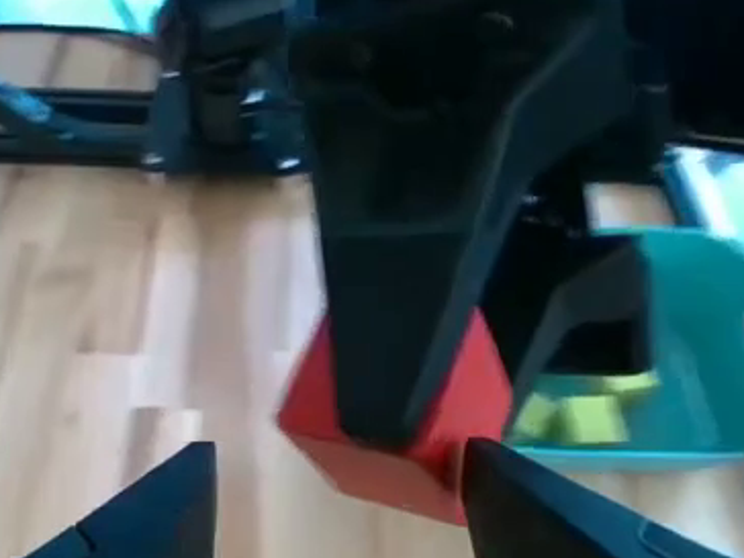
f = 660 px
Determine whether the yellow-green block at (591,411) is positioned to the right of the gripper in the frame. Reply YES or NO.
YES

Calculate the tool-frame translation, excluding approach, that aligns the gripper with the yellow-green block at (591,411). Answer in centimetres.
17.5 centimetres right / 11.8 centimetres down

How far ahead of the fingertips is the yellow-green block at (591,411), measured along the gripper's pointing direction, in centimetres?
26.8 centimetres

